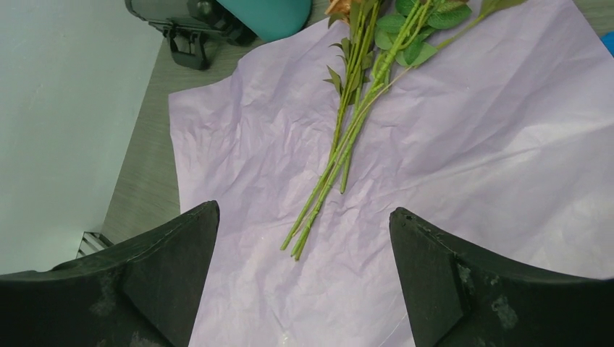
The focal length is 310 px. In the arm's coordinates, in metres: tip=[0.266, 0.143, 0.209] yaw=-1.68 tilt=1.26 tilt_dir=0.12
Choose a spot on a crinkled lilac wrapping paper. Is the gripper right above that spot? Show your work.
Crinkled lilac wrapping paper: pixel (484, 147)
Spot straight below the gripper: (423, 241)
Gap right in the image ≈ 0.066 m
Gap up in the image ≈ 0.077 m
Image right, in the arm's axes = (cos(yaw), sin(yaw)) = (cos(-1.68), sin(-1.68)) = (-0.109, -0.994)
Image up, in the arm's axes = (-sin(yaw), cos(yaw)) = (0.994, -0.109)
Move = gap right * image right + gap up * image up = 0.066 * (-0.109, -0.994) + 0.077 * (0.994, -0.109) = (0.069, -0.074) m
Goal = tip + move = (0.266, 0.143) + (0.069, -0.074) = (0.335, 0.069) m
Distance to move = sqrt(0.069^2 + (-0.074)^2) = 0.101 m
Lined up (within 0.02 m)? 0.101 >= 0.02, so no
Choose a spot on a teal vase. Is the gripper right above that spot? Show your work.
Teal vase: pixel (274, 17)
Spot straight below the gripper: (423, 241)
Gap right in the image ≈ -0.152 m
Gap up in the image ≈ 0.307 m
Image right, in the arm's axes = (cos(yaw), sin(yaw)) = (cos(-1.68), sin(-1.68)) = (-0.109, -0.994)
Image up, in the arm's axes = (-sin(yaw), cos(yaw)) = (0.994, -0.109)
Move = gap right * image right + gap up * image up = -0.152 * (-0.109, -0.994) + 0.307 * (0.994, -0.109) = (0.322, 0.118) m
Goal = tip + move = (0.266, 0.143) + (0.322, 0.118) = (0.588, 0.261) m
Distance to move = sqrt(0.322^2 + 0.118^2) = 0.343 m
Lined up (within 0.02 m)? 0.343 >= 0.02, so no
